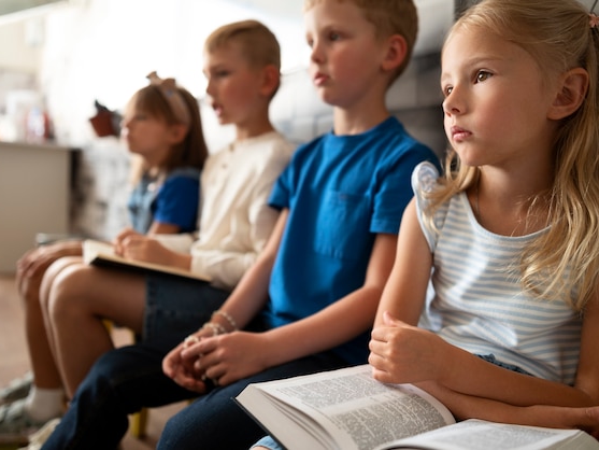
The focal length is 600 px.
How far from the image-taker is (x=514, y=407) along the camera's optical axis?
63cm

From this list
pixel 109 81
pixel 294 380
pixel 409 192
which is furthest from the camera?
pixel 109 81

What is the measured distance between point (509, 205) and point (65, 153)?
3.14 meters

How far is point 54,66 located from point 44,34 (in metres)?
0.36

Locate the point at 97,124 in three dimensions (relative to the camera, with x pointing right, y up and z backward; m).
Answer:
(-0.65, 0.32, -1.95)

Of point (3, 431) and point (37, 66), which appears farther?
point (37, 66)

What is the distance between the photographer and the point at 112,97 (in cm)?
283

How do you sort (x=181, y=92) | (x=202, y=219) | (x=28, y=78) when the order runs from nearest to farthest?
(x=202, y=219), (x=181, y=92), (x=28, y=78)

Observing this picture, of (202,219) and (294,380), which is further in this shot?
(202,219)

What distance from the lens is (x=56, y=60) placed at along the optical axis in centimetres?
395

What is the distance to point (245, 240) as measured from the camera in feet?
4.12

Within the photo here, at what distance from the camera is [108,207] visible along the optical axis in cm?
290

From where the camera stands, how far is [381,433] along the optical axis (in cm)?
55

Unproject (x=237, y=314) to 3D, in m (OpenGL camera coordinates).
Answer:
(-0.11, -0.16, -1.05)

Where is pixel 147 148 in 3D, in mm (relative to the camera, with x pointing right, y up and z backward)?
(-398, 202, -1586)

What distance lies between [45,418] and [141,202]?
1.99 ft

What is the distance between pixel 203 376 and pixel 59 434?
25cm

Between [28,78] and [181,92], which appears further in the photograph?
[28,78]

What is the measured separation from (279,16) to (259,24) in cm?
34

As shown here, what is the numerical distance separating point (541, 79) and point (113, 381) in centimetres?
72

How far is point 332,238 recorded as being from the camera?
38.1 inches

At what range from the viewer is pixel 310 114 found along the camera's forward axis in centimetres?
147

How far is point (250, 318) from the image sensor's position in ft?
3.53
